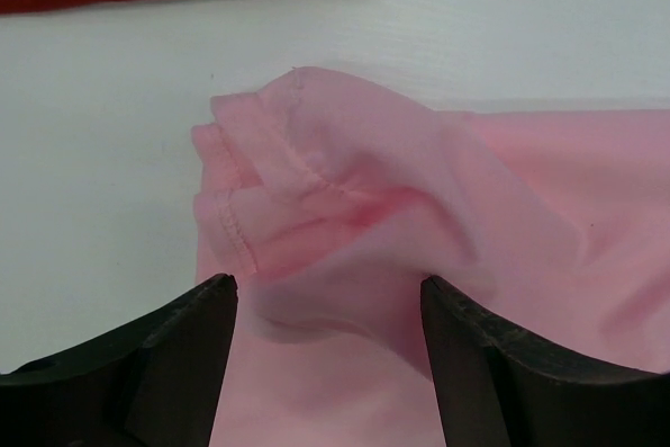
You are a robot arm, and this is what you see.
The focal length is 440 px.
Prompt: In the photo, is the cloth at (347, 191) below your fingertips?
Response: no

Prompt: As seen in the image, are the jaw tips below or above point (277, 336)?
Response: above

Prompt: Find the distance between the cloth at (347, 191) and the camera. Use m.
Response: 0.158 metres

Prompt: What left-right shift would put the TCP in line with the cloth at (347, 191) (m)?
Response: right: 0.007 metres

